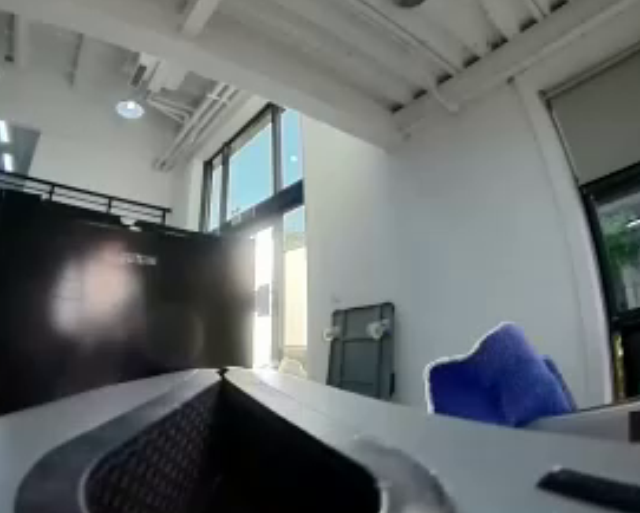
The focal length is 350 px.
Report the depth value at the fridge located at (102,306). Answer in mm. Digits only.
414
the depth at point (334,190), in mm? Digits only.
3501
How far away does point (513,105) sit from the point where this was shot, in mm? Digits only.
2336
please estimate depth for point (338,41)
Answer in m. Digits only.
2.162
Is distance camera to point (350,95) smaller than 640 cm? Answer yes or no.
Yes
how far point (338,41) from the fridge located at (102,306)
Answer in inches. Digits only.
92.2
